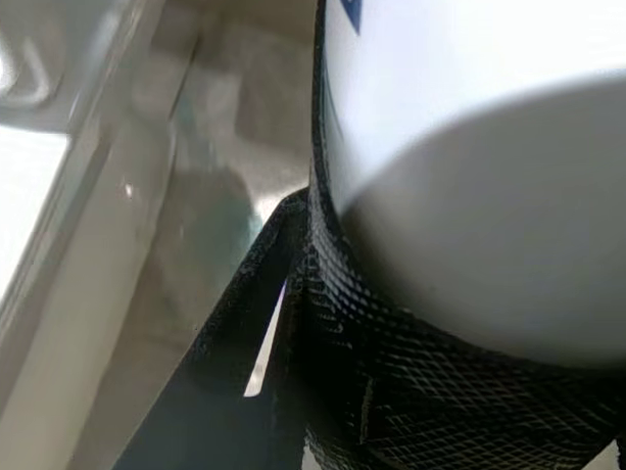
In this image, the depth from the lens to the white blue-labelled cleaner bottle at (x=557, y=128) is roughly 5.2 cm.
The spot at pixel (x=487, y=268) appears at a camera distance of 6.4 cm.
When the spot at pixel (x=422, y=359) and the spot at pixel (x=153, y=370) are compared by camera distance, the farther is the spot at pixel (x=153, y=370).
